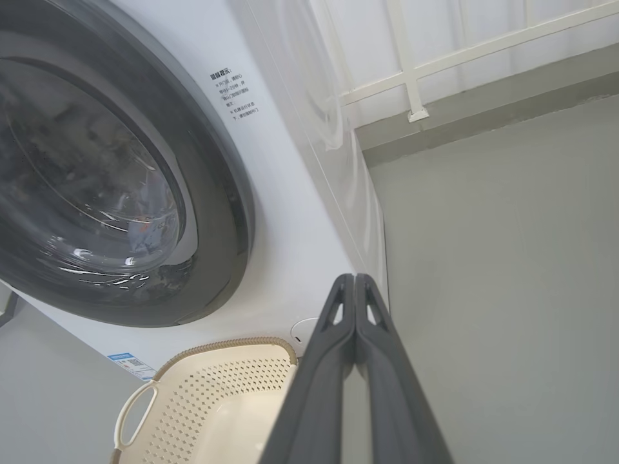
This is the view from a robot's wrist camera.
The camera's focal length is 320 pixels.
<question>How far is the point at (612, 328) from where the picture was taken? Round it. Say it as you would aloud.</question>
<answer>Forty-three centimetres.</answer>
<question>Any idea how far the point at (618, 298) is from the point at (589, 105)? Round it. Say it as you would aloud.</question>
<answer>Eighty-three centimetres.</answer>
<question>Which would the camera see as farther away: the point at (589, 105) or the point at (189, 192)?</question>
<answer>The point at (589, 105).</answer>
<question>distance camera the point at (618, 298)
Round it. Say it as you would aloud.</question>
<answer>Forty-six centimetres.</answer>
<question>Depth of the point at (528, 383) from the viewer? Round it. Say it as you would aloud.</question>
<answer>Forty-three centimetres.</answer>
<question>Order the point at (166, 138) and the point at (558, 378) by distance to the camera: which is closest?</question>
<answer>The point at (166, 138).</answer>
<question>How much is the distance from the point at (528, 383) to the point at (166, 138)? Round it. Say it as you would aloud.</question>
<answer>Fifty-nine centimetres.</answer>
